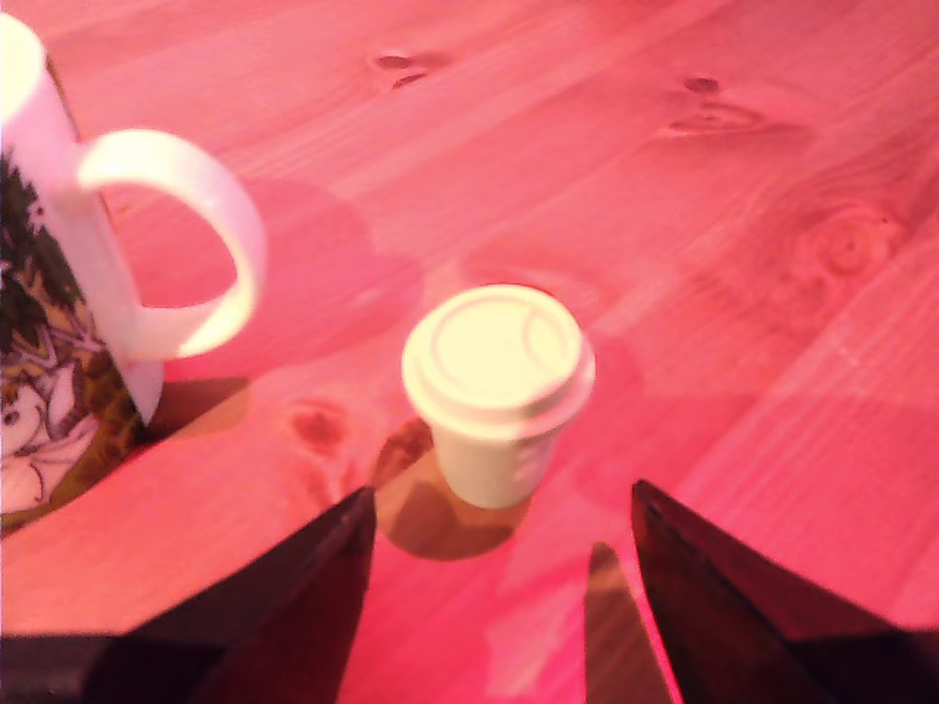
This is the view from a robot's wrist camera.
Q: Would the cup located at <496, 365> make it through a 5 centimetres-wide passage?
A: Yes
